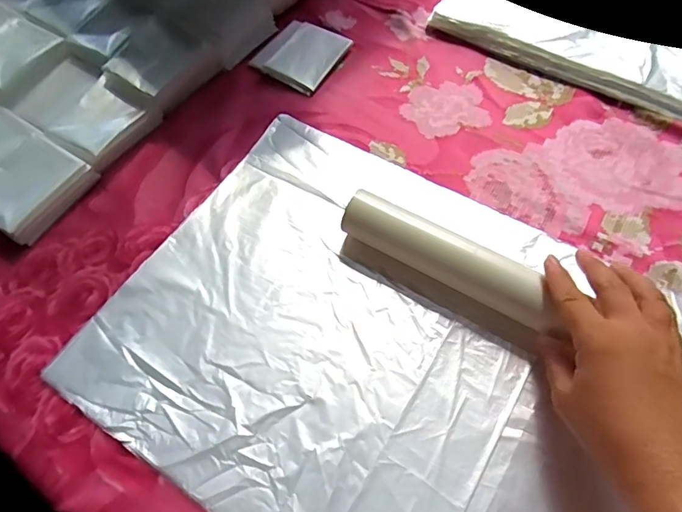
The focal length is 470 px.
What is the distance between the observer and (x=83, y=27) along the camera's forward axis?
473 millimetres

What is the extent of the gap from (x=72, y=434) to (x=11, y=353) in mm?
86

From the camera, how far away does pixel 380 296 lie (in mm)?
371

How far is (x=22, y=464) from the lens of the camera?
326 millimetres

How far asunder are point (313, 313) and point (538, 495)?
193mm

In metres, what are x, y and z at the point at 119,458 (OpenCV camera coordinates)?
(-0.150, 0.137, 0.319)

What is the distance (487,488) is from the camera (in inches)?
11.85

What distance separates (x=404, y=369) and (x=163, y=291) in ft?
0.65

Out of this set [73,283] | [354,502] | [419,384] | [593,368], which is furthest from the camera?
[73,283]

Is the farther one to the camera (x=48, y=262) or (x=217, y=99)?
(x=217, y=99)

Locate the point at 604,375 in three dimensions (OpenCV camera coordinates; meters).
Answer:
(0.147, 0.066, 0.263)

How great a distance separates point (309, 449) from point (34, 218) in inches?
11.81

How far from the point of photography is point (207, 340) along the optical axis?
1.176 ft

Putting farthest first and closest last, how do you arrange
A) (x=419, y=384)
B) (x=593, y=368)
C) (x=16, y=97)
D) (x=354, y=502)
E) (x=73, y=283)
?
(x=16, y=97) → (x=73, y=283) → (x=419, y=384) → (x=354, y=502) → (x=593, y=368)

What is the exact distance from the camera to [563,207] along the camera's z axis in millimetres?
405

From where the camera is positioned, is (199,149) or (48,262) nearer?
(48,262)

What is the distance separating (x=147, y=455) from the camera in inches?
12.49

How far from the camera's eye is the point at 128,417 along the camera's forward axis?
0.33 meters

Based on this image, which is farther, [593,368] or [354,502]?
[354,502]

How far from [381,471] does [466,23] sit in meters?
0.45

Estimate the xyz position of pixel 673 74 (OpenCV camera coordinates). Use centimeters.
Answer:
(31.9, -17.5, 45.4)

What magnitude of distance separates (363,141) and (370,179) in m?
0.05

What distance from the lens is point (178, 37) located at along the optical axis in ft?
1.48
